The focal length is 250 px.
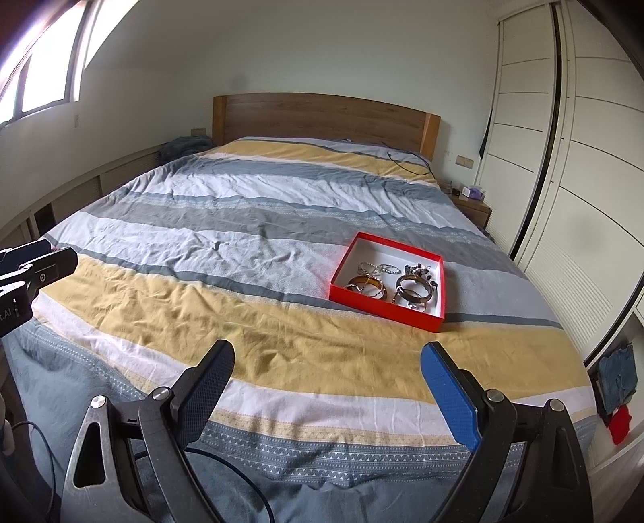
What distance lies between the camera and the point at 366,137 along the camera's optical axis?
168.5cm

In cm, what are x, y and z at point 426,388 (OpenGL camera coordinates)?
(13.5, -15.8, -29.8)

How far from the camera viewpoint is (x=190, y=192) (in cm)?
82.5

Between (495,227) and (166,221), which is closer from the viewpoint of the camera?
(166,221)

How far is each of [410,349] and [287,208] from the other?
54.6 cm

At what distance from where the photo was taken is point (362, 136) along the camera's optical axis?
1683 millimetres

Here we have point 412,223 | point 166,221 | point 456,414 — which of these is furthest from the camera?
point 412,223

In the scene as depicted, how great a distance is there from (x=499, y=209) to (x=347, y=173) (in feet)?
3.936

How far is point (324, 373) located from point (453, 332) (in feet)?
0.782

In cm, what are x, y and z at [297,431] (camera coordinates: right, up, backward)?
(-3.3, -17.2, -23.1)

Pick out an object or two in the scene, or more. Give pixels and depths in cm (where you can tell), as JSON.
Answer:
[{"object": "red tray", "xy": [385, 310], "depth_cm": 40.1}, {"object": "nightstand", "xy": [473, 207], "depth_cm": 160.3}, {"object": "black cable", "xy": [407, 161]}]

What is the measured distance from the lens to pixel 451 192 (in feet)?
5.522

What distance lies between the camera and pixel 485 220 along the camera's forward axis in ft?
5.360

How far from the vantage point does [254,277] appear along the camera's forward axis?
0.455 m

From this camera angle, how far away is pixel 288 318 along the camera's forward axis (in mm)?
385

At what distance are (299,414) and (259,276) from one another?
0.280 m

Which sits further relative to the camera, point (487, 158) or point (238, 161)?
point (487, 158)

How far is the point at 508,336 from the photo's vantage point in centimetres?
37.7
